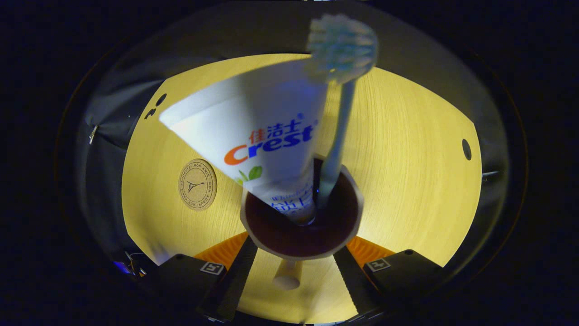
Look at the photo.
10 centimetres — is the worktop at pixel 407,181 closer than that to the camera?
No
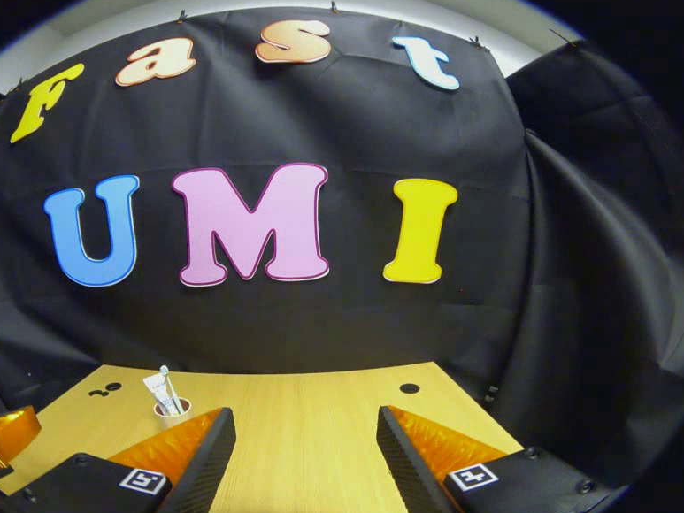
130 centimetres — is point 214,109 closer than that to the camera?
Yes
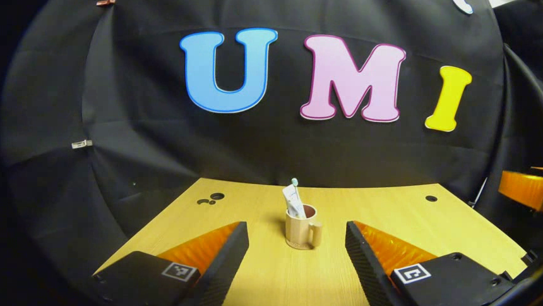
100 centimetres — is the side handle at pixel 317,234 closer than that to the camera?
Yes
